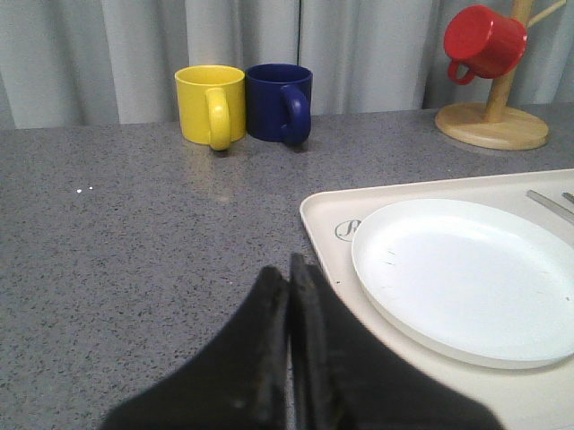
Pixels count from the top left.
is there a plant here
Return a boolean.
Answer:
false
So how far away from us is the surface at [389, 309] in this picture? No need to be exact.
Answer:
About 31 cm from the camera.
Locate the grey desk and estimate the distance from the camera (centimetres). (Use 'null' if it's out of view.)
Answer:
[134, 224], 42 cm
